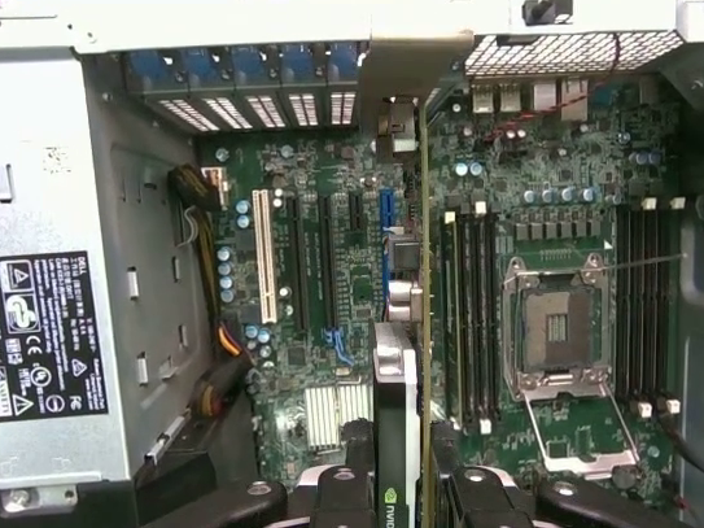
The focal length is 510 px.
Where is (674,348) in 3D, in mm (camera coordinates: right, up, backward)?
(233, -61, -355)

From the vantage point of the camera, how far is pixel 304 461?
0.354 meters

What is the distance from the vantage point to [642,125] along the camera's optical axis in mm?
345

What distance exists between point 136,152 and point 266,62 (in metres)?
0.073

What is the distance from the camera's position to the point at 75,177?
19.4 centimetres

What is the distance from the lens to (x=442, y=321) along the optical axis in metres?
0.349

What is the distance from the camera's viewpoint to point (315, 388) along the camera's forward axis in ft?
1.142

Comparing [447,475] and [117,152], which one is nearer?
[447,475]

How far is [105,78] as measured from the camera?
0.209 meters

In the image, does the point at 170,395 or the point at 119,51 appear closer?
the point at 119,51

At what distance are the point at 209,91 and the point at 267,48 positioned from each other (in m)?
0.032

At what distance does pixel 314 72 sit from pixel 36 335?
156mm

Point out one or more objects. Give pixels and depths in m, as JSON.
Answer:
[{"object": "square metal-framed processor socket", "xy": [555, 324], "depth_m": 0.353}, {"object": "gpu", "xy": [396, 391], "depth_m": 0.128}, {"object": "green motherboard", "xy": [567, 196], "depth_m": 0.339}]

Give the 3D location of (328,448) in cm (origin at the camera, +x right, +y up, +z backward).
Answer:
(-1.6, -12.8, -35.2)

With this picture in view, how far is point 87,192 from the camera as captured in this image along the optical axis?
0.195m

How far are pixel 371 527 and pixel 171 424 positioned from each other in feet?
0.649

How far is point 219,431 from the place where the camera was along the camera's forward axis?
26.8 cm

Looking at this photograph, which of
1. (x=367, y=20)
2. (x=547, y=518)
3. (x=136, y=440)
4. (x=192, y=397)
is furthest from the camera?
(x=192, y=397)
